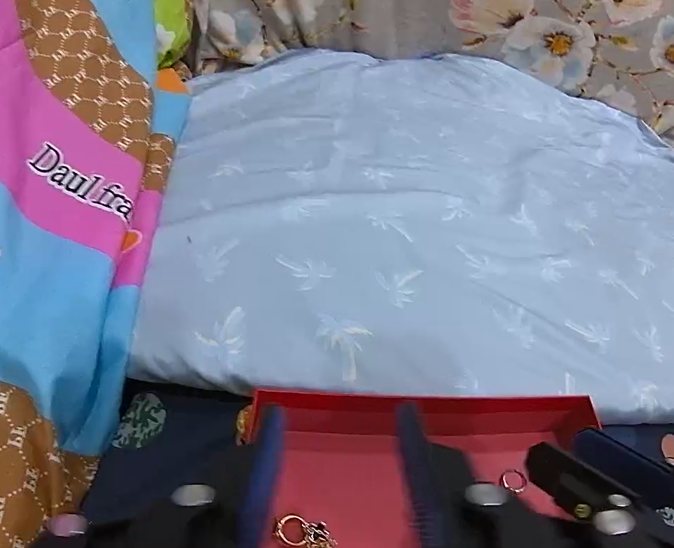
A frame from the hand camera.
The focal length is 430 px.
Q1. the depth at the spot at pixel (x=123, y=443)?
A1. 0.27 meters.

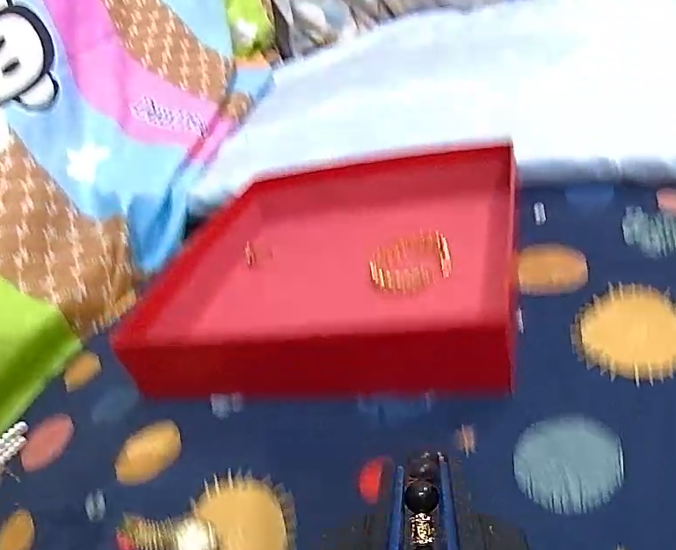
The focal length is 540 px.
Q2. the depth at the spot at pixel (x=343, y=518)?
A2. 0.23 meters.

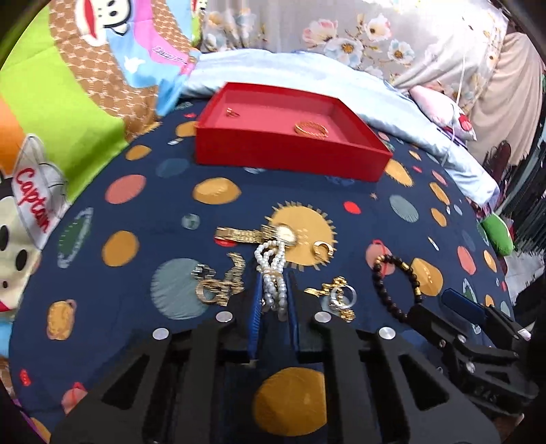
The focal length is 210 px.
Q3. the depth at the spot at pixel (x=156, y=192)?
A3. 0.19 meters.

